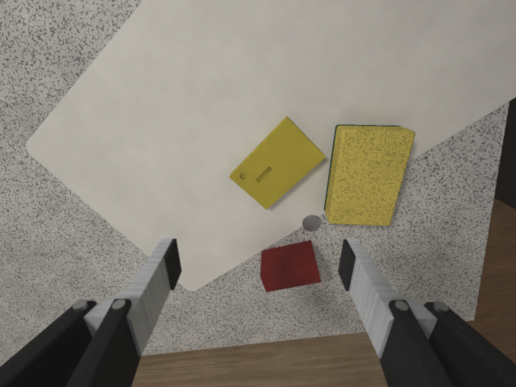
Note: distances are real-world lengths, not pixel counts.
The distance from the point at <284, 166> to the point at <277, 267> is 122 mm.
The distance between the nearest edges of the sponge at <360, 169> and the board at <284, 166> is 8 mm.
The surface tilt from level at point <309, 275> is 0 degrees.
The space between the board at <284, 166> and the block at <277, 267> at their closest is 65 mm.
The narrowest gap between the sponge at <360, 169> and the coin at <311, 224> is 12 mm.
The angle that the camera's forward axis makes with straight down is 25 degrees.
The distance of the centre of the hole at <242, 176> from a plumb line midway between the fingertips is 27 mm.
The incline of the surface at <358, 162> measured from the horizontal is 0 degrees.
